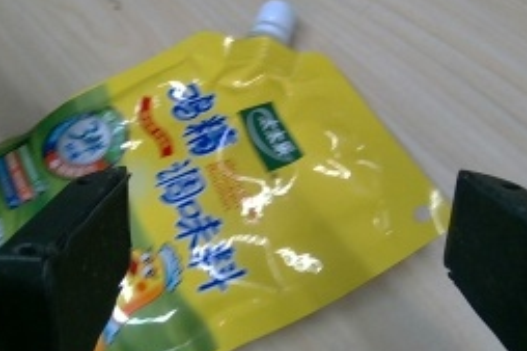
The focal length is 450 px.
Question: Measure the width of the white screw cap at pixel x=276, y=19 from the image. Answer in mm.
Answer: 19 millimetres

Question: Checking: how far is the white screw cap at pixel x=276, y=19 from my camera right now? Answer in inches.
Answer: 8.9 inches

